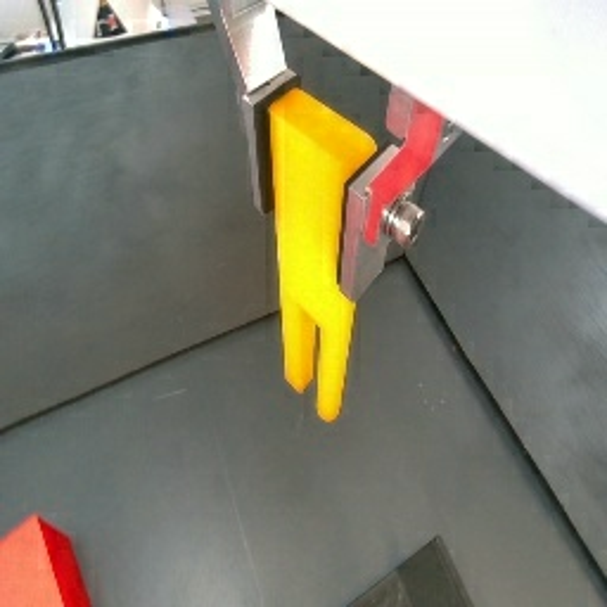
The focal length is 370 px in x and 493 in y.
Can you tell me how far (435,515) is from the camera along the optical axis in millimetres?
310

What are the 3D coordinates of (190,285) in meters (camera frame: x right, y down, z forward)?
(-0.101, -0.013, 0.354)

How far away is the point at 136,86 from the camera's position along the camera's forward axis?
0.32m

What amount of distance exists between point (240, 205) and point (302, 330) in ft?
0.61

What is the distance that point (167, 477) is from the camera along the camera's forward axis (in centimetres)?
31.2

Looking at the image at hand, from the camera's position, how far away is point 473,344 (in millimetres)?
370

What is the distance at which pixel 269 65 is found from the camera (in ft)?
0.41

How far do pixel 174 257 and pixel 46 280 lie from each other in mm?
106

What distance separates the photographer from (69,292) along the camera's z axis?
1.047 ft

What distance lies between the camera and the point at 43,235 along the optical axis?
1.006 feet

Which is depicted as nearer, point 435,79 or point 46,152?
point 435,79

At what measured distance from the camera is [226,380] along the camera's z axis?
356mm

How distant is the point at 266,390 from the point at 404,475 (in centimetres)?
13.7

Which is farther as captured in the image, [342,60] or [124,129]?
[342,60]

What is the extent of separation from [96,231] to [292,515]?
0.814ft

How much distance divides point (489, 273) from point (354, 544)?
0.774ft

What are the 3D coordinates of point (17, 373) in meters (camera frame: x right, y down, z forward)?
(-0.239, 0.045, 0.314)

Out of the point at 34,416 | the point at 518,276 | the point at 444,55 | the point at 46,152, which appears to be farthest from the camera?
the point at 518,276

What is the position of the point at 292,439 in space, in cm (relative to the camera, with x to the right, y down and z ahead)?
(-0.3, 9.2, 33.3)

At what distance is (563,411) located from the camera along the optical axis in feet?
1.04

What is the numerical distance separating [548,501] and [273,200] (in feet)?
1.08

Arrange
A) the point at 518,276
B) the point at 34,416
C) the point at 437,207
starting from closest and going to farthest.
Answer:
1. the point at 34,416
2. the point at 518,276
3. the point at 437,207

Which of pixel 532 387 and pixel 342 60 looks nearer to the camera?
pixel 532 387
